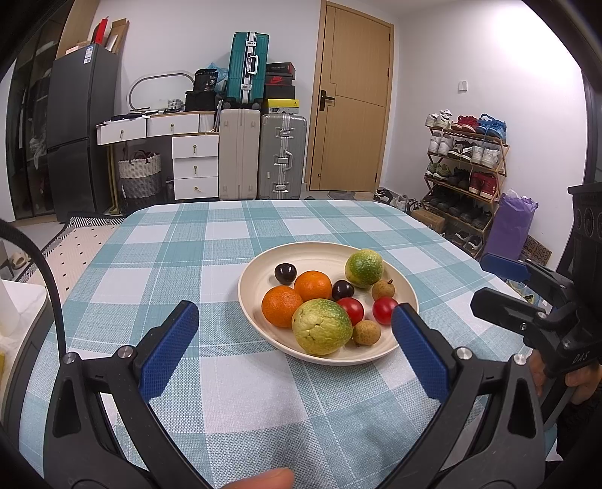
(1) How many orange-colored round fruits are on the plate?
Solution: There are two orange-colored fruits on the plate.
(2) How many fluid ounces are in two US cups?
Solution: 16 fluid ounces
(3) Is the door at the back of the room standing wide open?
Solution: No, the door is closed.
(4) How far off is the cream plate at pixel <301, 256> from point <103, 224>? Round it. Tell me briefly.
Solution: About 2.0m.
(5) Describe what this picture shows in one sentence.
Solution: A plate of assorted fruit sits on a checked tablecloth, with black gripper arms in the foreground and suitcases, a door and a rack of shoes in the background.
